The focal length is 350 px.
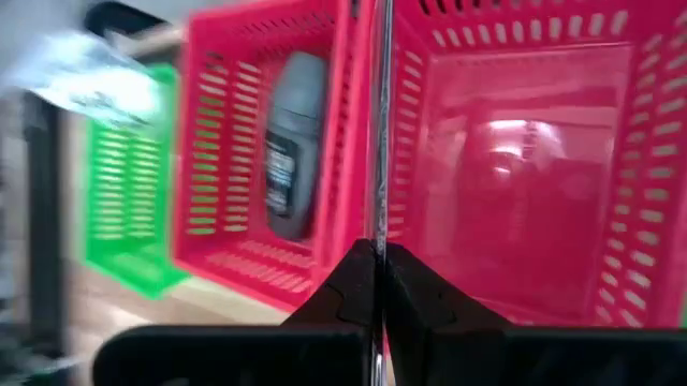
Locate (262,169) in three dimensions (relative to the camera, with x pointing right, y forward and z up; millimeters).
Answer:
(-58, 247, 18)

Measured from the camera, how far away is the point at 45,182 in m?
0.424

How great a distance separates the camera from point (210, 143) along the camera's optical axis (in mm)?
226

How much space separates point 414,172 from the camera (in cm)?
19.0

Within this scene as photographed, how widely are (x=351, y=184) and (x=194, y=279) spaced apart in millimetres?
207

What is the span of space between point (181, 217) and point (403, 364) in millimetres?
184

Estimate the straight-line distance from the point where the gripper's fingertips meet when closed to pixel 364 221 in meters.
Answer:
0.056

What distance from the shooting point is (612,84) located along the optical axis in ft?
0.471

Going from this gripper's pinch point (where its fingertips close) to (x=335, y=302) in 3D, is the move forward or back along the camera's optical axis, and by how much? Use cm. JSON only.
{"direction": "back", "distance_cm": 4.3}

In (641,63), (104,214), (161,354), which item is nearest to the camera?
(161,354)

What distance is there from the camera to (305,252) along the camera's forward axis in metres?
0.221

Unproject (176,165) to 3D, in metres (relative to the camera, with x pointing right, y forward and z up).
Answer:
(-0.104, 0.215, 0.018)

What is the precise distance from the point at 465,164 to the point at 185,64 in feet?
0.562

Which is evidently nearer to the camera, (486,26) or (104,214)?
(486,26)

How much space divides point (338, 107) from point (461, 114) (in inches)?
2.61

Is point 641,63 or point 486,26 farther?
point 486,26

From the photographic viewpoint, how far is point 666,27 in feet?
0.419

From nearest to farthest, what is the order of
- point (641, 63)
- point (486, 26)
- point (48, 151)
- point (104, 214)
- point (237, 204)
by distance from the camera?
1. point (641, 63)
2. point (486, 26)
3. point (237, 204)
4. point (104, 214)
5. point (48, 151)

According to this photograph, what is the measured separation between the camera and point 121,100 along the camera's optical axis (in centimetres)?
22.0

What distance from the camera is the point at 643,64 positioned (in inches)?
5.38

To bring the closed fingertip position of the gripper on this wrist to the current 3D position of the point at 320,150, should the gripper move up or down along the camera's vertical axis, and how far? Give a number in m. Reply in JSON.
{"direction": "up", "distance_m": 0.042}

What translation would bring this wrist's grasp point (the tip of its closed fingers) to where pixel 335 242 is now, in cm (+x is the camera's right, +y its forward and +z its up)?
(-1.4, 4.7, -0.3)

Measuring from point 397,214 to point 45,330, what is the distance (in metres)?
0.482

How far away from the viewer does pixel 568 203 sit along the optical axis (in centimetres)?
15.4

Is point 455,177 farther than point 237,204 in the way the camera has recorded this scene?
No

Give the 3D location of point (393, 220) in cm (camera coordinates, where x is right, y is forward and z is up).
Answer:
(2.7, 18.6, -1.4)

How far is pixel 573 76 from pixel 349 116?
9.9 cm
